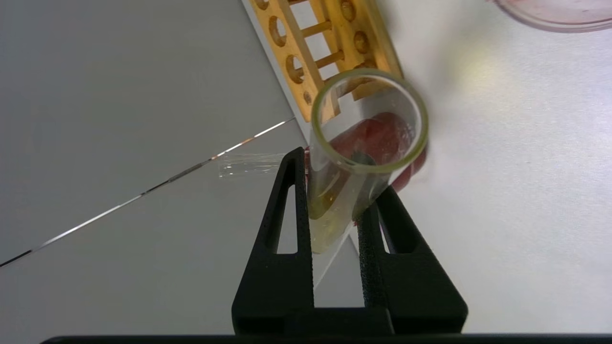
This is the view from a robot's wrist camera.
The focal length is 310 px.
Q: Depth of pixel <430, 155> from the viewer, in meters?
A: Around 0.286m
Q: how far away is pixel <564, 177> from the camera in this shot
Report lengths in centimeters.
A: Around 20.4cm
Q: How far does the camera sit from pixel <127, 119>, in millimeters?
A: Around 364mm
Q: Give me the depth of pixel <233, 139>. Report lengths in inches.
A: Around 16.6in
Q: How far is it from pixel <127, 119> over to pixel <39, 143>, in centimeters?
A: Around 8.9cm
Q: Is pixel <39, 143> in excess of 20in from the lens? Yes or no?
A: No
